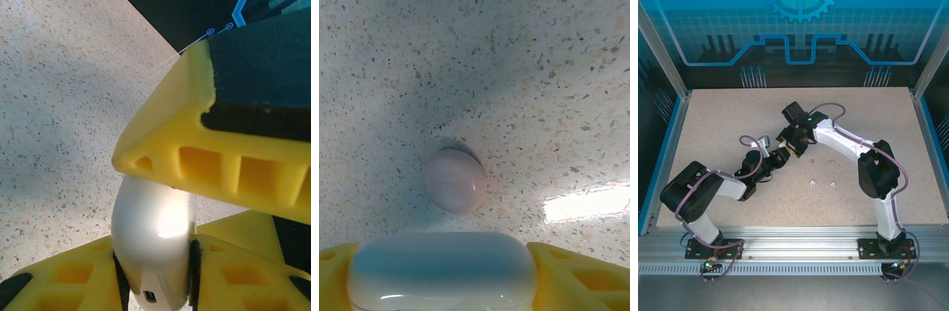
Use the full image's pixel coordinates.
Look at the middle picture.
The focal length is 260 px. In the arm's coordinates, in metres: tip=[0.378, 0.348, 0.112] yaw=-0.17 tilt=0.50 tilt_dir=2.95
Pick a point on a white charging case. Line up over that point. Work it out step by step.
White charging case: pixel (442, 271)
Going straight down, the gripper lands at: (512, 155)
Gap right in the image ≈ 0.009 m, after correcting for the viewing angle (in raw pixels, the point is left of the landing spot)
Gap up in the image ≈ 0.014 m, after correcting for the viewing angle (in raw pixels, the point is below the landing spot)
Image right, in the arm's axes = (cos(yaw), sin(yaw)) = (cos(-0.17), sin(-0.17)) = (0.986, -0.169)
Image up, in the arm's axes = (-sin(yaw), cos(yaw)) = (0.169, 0.986)
Move = gap right × image right + gap up × image up = 0.009 × (0.986, -0.169) + 0.014 × (0.169, 0.986) = (0.011, 0.012) m
Target = tip + move = (0.378, 0.348) + (0.011, 0.012) = (0.389, 0.360) m
Distance to move = √(0.011² + 0.012²) = 0.016 m
Lined up before the move (within 0.02 m)? 0.016 < 0.02, so yes
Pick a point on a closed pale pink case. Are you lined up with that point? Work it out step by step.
Closed pale pink case: pixel (455, 180)
Going straight down, the gripper lands at: (512, 155)
Gap right in the image ≈ -0.032 m
Gap up in the image ≈ -0.017 m
Image right, in the arm's axes = (cos(yaw), sin(yaw)) = (cos(-0.17), sin(-0.17)) = (0.986, -0.169)
Image up, in the arm's axes = (-sin(yaw), cos(yaw)) = (0.169, 0.986)
Move = gap right × image right + gap up × image up = -0.032 × (0.986, -0.169) + (-0.017) × (0.169, 0.986) = (-0.034, -0.011) m
Target = tip + move = (0.378, 0.348) + (-0.034, -0.011) = (0.344, 0.337) m
Distance to move = √((-0.034)² + (-0.011)²) = 0.036 m
Lined up (within 0.02 m)? 0.036 ≥ 0.02, so no
